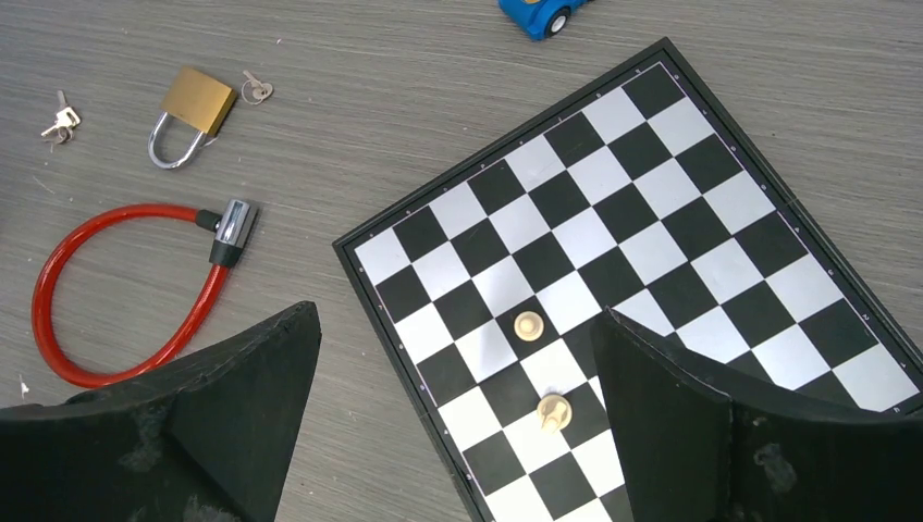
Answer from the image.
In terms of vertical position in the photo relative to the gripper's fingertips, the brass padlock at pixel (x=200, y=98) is further up.
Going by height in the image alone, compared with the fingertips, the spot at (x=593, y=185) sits higher.
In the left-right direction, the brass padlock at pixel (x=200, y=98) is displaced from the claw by 25 cm left.
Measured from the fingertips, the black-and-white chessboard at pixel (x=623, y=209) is 24 cm away.
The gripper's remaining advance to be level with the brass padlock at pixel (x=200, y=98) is 32 cm.
